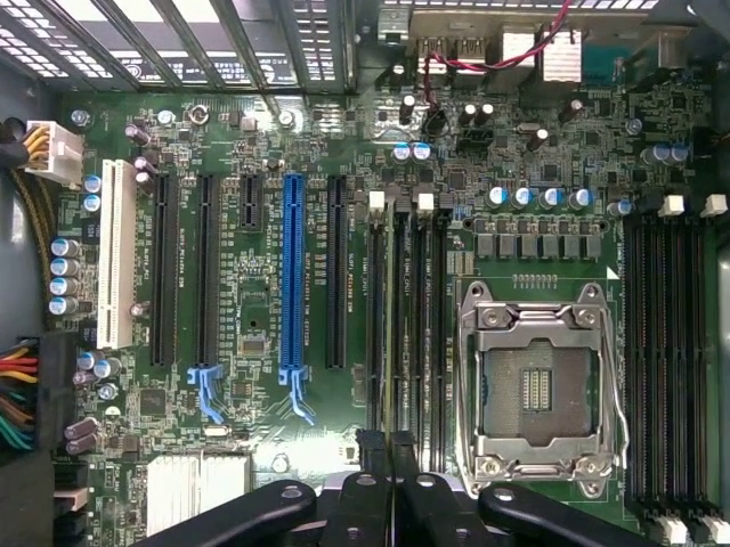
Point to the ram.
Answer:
(389, 319)

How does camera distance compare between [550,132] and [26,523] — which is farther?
[550,132]

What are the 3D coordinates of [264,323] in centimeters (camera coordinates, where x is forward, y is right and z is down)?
(21.5, -4.8, 2.1)

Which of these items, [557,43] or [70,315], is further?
[70,315]

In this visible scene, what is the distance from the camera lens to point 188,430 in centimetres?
21.3

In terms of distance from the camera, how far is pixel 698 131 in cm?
22.2

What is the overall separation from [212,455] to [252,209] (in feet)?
0.39

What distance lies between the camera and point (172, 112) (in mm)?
218

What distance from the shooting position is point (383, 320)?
0.702 feet

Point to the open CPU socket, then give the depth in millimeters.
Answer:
(536, 389), 213 millimeters

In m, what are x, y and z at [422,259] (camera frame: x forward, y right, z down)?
(0.214, 0.028, -0.009)

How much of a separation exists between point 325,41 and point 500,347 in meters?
0.15

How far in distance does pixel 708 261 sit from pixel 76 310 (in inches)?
12.10

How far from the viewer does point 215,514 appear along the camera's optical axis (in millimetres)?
82

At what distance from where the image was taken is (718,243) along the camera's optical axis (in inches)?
8.54

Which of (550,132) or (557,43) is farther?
(550,132)

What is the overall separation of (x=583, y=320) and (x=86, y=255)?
23.9 centimetres

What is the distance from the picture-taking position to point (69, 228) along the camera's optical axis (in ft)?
0.70

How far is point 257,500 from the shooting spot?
8.7 cm
